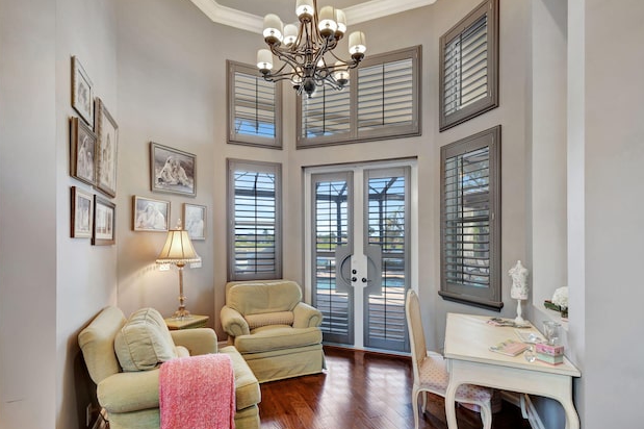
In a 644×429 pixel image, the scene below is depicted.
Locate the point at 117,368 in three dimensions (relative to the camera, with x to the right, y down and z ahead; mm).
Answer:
(-1193, 893, 2060)

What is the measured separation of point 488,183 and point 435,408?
2.01 metres

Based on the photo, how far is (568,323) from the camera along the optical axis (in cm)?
200

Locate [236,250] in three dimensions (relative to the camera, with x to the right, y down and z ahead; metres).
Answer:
(-1.07, 0.45, 4.46)

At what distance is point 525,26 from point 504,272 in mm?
2009

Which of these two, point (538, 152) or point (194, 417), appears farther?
point (538, 152)

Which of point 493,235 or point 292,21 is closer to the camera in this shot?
point 493,235

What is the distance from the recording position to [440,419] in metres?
2.82

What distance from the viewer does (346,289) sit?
4525 millimetres

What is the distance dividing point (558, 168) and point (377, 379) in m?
2.53

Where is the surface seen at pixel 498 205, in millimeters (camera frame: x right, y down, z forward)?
(1543, -77, 3098)

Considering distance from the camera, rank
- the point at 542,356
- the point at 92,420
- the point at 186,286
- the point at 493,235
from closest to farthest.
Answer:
the point at 542,356, the point at 92,420, the point at 493,235, the point at 186,286

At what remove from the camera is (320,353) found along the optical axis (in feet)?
12.4

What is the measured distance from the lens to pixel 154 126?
364 centimetres

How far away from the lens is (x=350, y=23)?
4516 millimetres

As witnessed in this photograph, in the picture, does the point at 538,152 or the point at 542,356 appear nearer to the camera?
the point at 542,356

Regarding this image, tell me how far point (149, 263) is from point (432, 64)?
3.77m

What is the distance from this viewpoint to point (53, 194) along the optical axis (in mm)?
1837

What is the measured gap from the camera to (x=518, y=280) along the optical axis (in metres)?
2.76

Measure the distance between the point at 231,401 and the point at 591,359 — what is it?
190 cm

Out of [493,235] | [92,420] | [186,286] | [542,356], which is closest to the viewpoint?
[542,356]

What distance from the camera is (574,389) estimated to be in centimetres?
186

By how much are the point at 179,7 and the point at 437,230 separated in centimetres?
380
